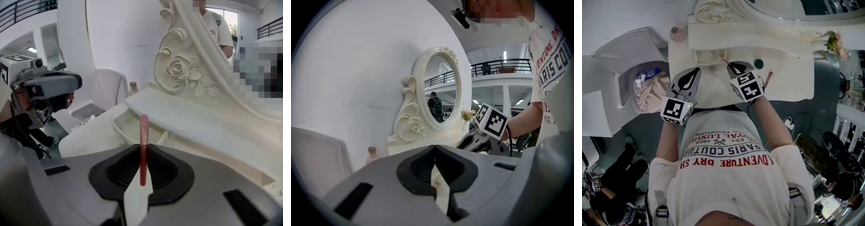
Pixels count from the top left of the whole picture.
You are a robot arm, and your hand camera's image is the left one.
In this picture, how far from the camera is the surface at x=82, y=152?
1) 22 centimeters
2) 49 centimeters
1
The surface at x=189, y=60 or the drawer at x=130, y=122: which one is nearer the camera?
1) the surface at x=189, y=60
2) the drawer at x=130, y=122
1
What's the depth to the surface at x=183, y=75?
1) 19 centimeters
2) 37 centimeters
1
